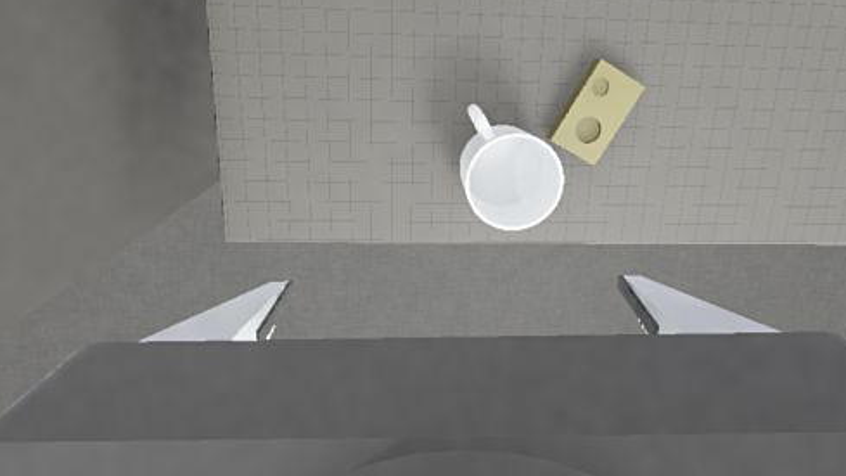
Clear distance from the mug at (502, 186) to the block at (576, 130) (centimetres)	1.2
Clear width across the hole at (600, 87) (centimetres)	1.9
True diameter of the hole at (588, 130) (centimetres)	2.8
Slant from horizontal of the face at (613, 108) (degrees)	0
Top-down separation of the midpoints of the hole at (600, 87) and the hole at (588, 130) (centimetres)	4.5
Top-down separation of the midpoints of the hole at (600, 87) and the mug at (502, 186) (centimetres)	13.0
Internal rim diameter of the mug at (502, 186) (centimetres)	9.0
